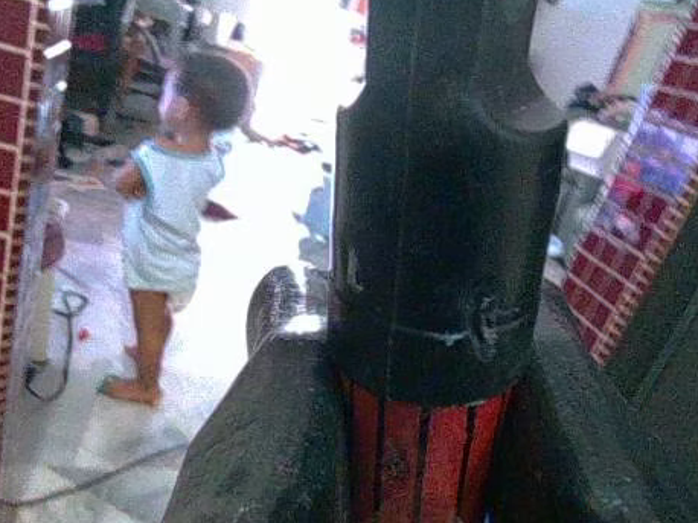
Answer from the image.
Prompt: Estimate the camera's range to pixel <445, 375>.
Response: Pixel <445, 375> lies at roughly 2.5 inches from the camera.

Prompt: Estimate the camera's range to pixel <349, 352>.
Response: Pixel <349, 352> lies at roughly 2.6 inches from the camera.

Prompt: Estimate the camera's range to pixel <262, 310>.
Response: Pixel <262, 310> lies at roughly 3.5 inches from the camera.

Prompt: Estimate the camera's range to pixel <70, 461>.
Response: Pixel <70, 461> lies at roughly 46.3 inches from the camera.

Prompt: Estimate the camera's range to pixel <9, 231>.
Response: Pixel <9, 231> lies at roughly 26.3 inches from the camera.

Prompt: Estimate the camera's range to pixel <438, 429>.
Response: Pixel <438, 429> lies at roughly 2.6 inches from the camera.

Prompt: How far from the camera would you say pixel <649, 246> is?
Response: The distance between the camera and pixel <649, 246> comes out to 37.7 inches.

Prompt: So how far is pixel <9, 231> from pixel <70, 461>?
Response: In the real scene, pixel <9, 231> and pixel <70, 461> are separated by 26.5 inches, point to point.

